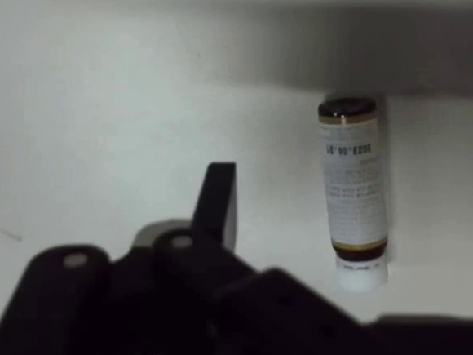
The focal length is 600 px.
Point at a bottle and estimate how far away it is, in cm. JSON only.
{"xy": [354, 183], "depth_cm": 24.9}
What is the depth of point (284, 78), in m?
0.257
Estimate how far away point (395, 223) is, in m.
0.267
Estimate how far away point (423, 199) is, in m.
0.263
